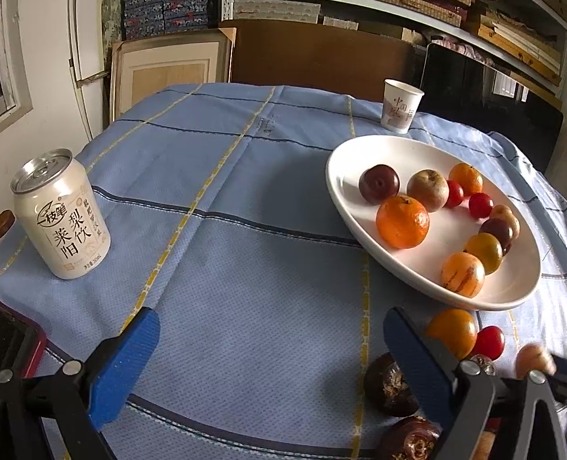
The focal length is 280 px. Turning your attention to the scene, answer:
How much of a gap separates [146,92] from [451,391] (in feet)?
4.847

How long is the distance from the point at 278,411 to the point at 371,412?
0.186ft

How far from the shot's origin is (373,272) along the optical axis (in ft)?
0.700

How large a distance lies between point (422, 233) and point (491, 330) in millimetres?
98

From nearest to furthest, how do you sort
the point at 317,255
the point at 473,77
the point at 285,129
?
the point at 317,255
the point at 285,129
the point at 473,77

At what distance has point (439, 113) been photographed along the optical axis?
1.053 meters

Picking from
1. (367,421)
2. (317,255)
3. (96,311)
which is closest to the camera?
(367,421)

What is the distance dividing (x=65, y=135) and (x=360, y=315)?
143.6cm

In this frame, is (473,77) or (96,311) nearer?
(96,311)

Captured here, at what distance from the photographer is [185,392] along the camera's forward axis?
0.135m

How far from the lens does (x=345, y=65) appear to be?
1.079 metres

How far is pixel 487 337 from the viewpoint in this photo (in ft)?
0.493

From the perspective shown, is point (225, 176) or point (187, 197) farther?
point (225, 176)

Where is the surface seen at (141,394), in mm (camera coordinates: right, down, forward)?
(-84, 99, 128)

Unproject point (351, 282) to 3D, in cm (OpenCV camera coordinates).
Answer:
(5.2, 4.0, 20.5)

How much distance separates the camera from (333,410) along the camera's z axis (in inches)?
5.36

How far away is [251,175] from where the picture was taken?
29.3 centimetres

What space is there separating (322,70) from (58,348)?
4.300 feet

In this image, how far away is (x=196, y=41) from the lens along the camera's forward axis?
3.314 feet

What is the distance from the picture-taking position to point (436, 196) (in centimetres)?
24.3

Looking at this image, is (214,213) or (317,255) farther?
(214,213)

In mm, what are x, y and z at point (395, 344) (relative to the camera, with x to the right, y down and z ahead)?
(46, 46, 99)

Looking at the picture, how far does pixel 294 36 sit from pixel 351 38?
0.256 meters
